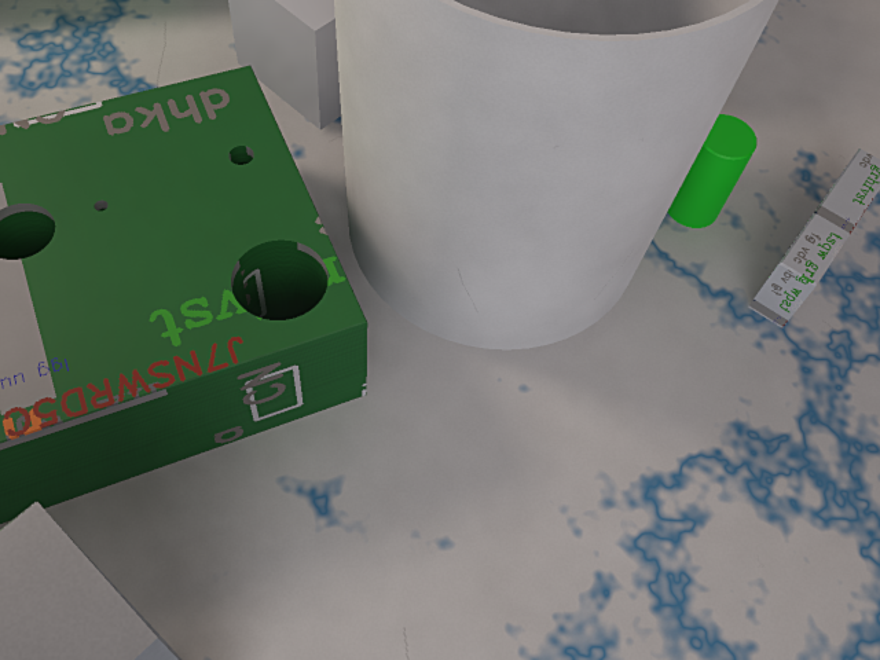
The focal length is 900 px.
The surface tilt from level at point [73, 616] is 0 deg.
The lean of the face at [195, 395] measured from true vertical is 0 deg.
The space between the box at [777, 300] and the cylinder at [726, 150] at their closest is 3 cm.
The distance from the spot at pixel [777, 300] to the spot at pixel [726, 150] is 6 cm.
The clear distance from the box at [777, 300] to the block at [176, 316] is 17 cm.
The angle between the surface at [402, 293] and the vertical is 2 deg.
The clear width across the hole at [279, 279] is 3 cm.
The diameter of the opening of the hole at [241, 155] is 1 cm.
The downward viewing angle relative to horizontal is 59 deg.
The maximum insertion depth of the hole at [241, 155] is 1 cm.
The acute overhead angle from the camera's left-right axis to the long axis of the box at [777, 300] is 53 deg.
